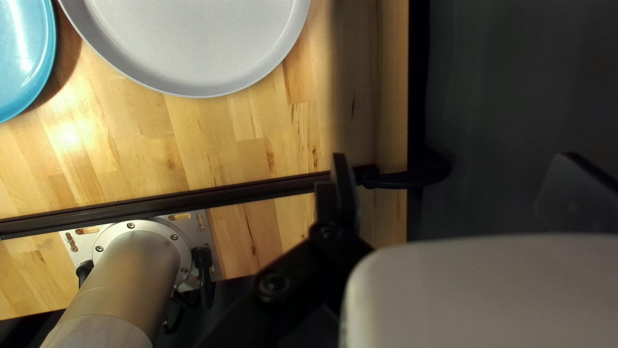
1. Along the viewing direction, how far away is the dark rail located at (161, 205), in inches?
That's 17.2 in.
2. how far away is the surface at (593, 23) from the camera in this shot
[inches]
I'd say 11.0 in.
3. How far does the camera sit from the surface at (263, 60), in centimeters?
The surface at (263, 60) sits about 38.6 cm away.
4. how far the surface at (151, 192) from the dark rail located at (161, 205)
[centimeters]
About 2.1 cm apart.
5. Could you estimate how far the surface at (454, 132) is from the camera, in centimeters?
It's roughly 47.3 cm from the lens.
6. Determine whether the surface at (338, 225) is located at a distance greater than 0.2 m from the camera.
no
